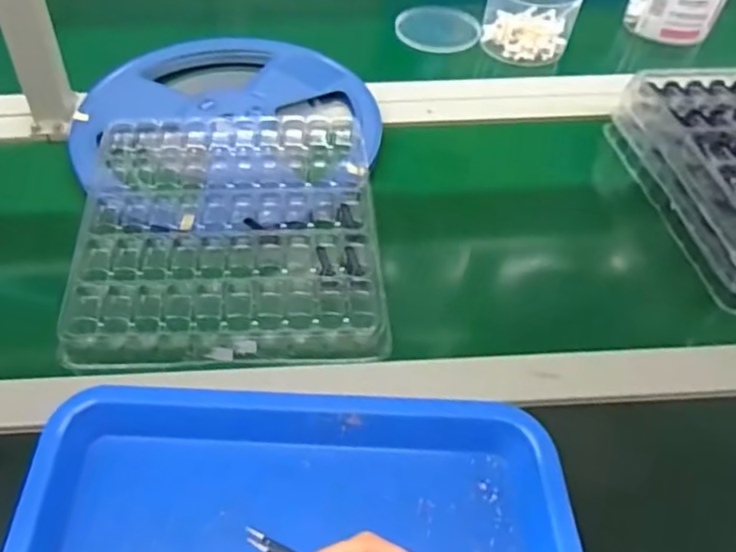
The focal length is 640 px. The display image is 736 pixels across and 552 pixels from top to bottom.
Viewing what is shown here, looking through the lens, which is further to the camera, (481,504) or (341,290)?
(341,290)

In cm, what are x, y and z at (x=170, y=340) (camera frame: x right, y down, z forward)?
(-15.6, 5.0, 48.8)

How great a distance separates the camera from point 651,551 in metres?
0.955

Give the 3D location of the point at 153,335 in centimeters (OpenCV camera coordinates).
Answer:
(-17.1, 4.6, 48.9)

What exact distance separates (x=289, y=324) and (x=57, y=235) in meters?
0.344

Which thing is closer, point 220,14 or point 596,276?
point 596,276

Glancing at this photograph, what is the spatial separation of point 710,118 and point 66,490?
64.0 cm

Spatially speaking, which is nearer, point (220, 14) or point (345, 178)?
point (345, 178)

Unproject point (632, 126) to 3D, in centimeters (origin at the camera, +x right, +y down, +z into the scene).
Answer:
(26.6, -15.5, 68.4)

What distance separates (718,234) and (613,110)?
198 millimetres

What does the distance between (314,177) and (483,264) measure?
53.5cm

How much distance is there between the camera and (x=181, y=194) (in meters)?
0.563

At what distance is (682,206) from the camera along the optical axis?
61.3 cm

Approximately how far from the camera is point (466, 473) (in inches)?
17.52

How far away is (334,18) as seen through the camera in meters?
1.158

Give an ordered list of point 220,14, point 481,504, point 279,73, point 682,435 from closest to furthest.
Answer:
point 481,504
point 279,73
point 682,435
point 220,14

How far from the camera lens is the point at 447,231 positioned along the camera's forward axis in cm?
108.3

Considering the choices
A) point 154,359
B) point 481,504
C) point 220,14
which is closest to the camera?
point 481,504

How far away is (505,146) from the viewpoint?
1.026 metres

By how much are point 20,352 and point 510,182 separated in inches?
29.29

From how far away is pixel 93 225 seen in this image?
526 millimetres

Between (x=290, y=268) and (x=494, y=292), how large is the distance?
0.600 m

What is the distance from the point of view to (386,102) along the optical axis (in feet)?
2.333
